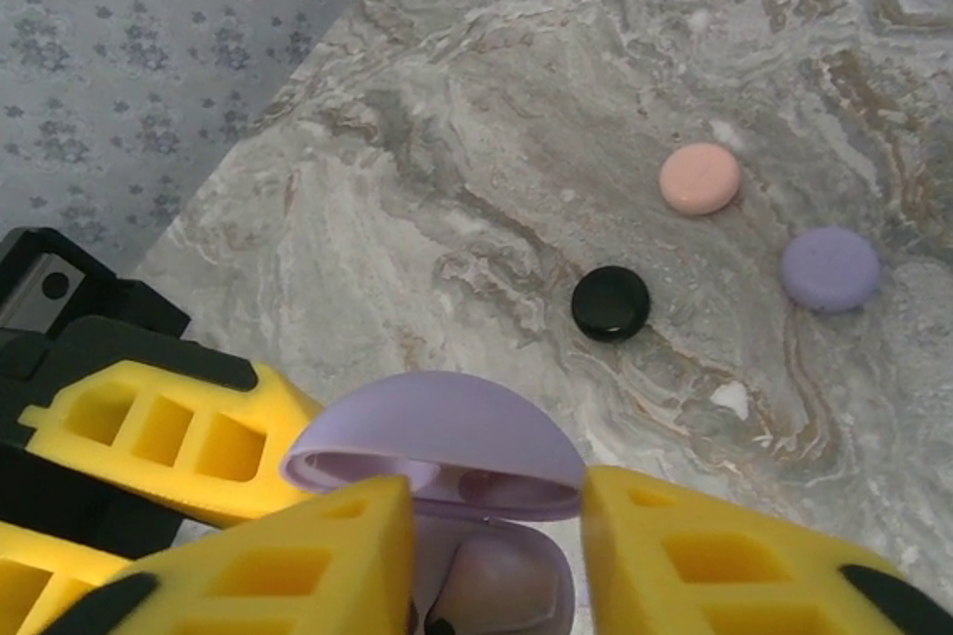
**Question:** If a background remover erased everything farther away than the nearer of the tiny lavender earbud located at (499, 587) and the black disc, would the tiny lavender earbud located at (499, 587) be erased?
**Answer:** No.

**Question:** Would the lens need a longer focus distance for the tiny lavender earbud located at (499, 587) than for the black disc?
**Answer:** No.

